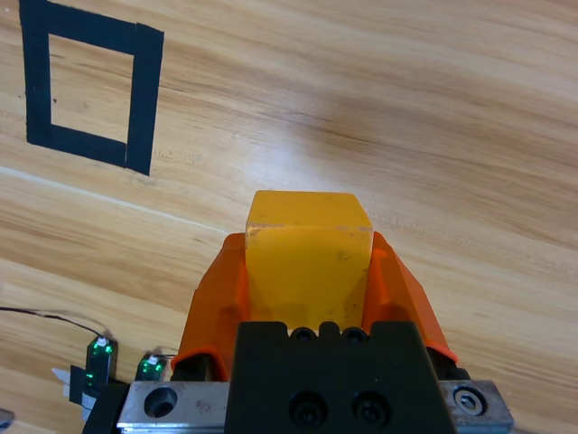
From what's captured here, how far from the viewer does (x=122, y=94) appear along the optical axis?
252 mm

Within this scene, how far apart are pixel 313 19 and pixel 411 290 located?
0.186m

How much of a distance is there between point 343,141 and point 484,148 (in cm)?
9.4

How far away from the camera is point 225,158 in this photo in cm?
26.0

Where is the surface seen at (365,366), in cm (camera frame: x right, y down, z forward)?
(1.6, 3.0, 7.4)

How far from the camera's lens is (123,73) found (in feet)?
0.809

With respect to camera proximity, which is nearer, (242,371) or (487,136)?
(242,371)

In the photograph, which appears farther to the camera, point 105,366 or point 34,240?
point 105,366

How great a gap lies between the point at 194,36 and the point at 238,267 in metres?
0.182

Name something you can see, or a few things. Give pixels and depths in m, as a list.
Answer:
- yellow cube (309, 258): 0.125 m

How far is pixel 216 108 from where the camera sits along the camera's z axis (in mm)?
247

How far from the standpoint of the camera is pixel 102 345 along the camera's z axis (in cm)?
33.3

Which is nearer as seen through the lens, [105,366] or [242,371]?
[242,371]

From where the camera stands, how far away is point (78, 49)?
24.4 centimetres

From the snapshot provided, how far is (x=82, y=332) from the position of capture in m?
0.346

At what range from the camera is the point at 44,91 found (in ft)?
0.849

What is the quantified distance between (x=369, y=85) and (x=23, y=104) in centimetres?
25.6

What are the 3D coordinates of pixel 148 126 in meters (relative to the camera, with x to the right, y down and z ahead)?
(-0.103, -0.072, 0.259)
